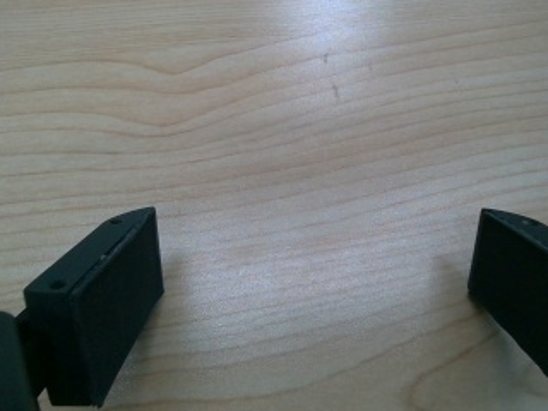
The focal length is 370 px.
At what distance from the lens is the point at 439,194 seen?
120mm

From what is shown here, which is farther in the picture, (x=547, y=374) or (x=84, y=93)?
(x=84, y=93)

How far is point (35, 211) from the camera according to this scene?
0.12 metres

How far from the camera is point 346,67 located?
0.15 m

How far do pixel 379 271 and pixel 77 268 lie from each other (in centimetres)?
7.9

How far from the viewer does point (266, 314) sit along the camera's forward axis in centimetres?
10.3

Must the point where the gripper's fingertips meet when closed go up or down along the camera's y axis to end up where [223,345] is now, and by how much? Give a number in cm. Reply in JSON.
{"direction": "down", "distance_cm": 3.0}

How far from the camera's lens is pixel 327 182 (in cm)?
12.2

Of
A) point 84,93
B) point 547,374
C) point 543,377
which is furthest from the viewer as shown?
point 84,93

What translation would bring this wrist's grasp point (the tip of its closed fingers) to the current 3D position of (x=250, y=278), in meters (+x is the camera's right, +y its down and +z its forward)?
(-0.019, 0.014, -0.005)

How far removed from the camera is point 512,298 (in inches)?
3.10

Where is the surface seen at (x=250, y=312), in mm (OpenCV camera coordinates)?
(-6, 30, 104)

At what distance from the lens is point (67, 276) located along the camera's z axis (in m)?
0.06

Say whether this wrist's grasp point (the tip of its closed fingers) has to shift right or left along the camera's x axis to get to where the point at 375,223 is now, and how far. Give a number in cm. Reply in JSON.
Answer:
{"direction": "right", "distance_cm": 2.0}

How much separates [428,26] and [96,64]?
0.455 ft

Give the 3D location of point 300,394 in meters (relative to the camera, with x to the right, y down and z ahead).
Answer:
(0.007, 0.048, 0.094)

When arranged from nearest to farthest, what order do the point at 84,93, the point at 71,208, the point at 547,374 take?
the point at 547,374, the point at 71,208, the point at 84,93

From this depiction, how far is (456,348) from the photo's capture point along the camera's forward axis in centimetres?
9.8

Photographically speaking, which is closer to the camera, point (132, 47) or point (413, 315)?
point (413, 315)

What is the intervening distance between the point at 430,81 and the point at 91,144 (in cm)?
12.8

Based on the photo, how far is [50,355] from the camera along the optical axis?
62 millimetres

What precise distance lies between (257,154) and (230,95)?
3.0 centimetres

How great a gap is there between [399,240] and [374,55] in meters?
0.08

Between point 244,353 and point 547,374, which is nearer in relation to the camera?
point 547,374

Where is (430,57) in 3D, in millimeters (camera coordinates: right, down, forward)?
(63, -60, 148)

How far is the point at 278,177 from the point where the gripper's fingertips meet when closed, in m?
0.02
